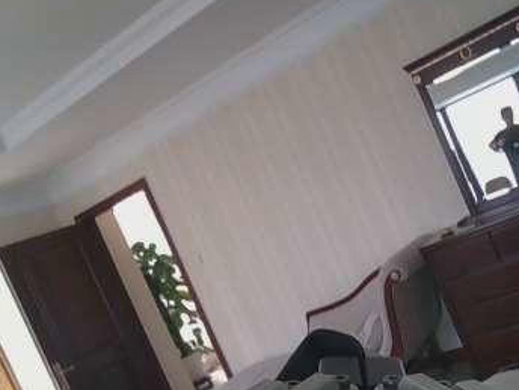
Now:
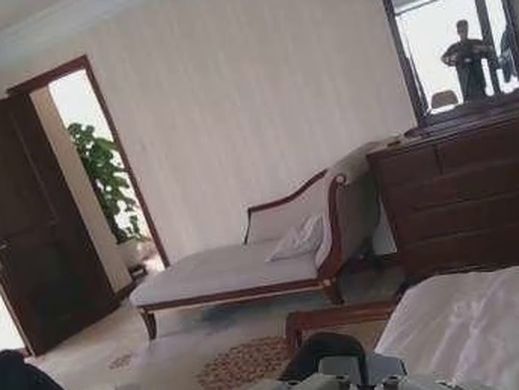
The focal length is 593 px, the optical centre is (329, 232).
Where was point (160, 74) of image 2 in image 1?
[214, 189]
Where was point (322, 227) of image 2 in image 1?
[381, 326]
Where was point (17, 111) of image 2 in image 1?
[83, 235]
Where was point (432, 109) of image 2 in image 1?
[486, 195]
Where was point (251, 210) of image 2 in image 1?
[309, 315]
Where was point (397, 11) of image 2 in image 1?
[438, 106]
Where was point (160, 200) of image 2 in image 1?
[220, 310]
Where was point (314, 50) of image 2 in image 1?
[359, 151]
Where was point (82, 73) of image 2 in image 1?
[141, 194]
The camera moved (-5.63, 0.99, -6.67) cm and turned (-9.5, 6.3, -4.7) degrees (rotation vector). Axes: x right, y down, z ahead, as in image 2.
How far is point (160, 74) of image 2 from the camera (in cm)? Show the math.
In image 1: (214, 189)
Lens distortion: small
Corrected for the turn = (214, 189) rotated by (9.5, -6.3, 4.7) degrees = (149, 73)
Parallax in x = 149 − 160 = -11 px
Pixels from centre = 149 − 329 = -180 px
Depth = (focal length × move right − pixels from centre × move ahead) ÷ parallax = (593 × (-5.63) − (-180) × (-6.67)) ÷ (-11) = (-3338.59 − 1200.6) ÷ (-11) = -4539.19 ÷ (-11) = 412.7 cm
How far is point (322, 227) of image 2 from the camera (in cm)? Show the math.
In image 1: (381, 326)
Lens distortion: small
Corrected for the turn = (381, 326) rotated by (9.5, -6.3, 4.7) degrees = (312, 228)
Parallax in x = 312 − 322 = -10 px
Pixels from centre = 312 − 329 = -17 px
Depth = (focal length × move right − pixels from centre × move ahead) ÷ parallax = (593 × (-5.63) − (-17) × (-6.67)) ÷ (-10) = (-3338.59 − 113.39) ÷ (-10) = -3451.98 ÷ (-10) = 345.2 cm
